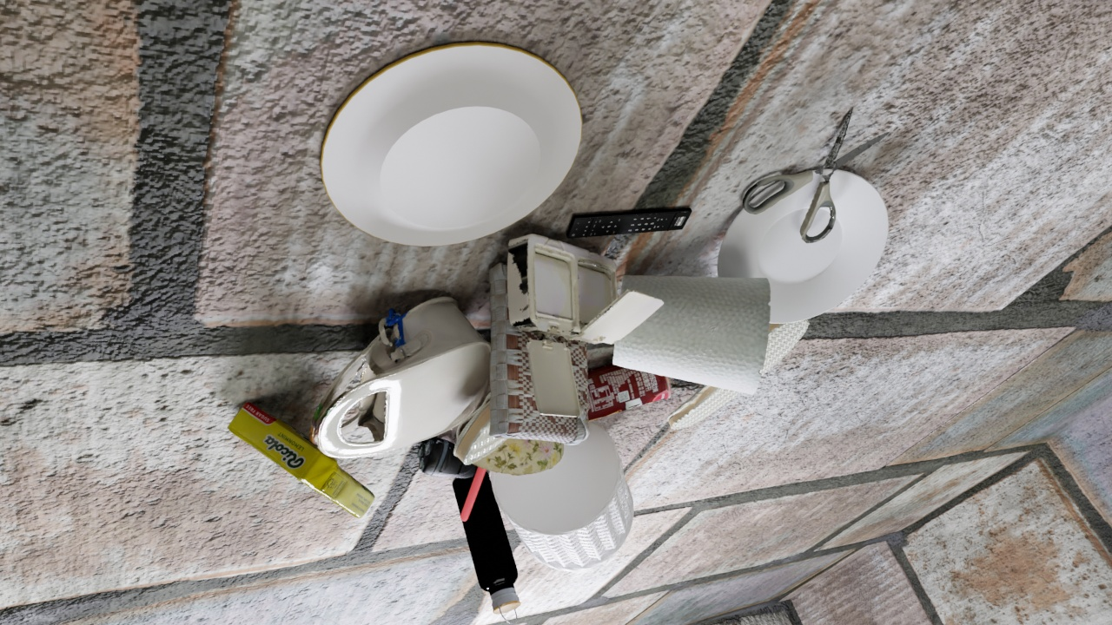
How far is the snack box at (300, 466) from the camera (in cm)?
94.4
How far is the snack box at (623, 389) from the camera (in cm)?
108.7
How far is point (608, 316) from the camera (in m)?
0.747
